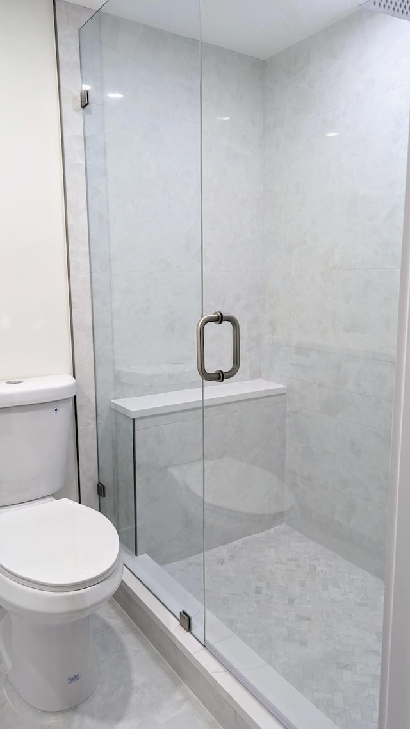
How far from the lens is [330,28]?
1.09 m

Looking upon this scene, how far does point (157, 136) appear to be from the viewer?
166 centimetres

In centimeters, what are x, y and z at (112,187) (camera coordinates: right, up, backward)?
(-33, 64, -193)

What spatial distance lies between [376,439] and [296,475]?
0.30 metres

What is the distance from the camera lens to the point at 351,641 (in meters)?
1.16

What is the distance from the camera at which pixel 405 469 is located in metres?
0.74

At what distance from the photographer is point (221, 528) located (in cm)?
153

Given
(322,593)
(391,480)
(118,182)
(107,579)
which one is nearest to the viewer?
(391,480)

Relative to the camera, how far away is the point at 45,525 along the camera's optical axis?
1683mm

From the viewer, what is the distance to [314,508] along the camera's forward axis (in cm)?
125

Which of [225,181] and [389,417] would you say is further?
[225,181]

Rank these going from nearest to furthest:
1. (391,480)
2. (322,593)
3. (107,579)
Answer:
1. (391,480)
2. (322,593)
3. (107,579)

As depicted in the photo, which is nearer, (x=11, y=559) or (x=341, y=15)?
(x=341, y=15)

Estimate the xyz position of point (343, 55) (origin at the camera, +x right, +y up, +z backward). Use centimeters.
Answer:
(28, 62, -107)

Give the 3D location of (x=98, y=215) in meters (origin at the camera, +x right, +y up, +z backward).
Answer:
(-0.40, 0.57, -2.03)

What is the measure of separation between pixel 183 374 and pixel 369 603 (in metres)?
0.84

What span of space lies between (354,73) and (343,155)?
15 cm

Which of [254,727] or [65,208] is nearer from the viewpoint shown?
[254,727]

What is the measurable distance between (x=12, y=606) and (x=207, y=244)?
1.12 m

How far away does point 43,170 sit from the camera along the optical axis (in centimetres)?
197

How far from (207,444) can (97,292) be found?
86cm

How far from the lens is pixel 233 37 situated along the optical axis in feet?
4.35

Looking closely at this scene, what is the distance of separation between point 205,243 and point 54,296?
815 mm
